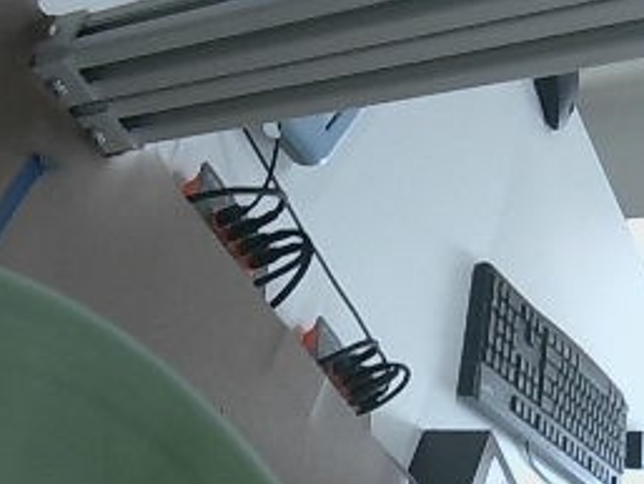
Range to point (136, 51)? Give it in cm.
58.1 cm

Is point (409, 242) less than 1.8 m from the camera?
Yes

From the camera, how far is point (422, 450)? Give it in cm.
108.9 cm

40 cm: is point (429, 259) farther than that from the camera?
Yes

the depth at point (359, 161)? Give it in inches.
39.9 in

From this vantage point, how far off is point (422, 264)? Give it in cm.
109.2 cm

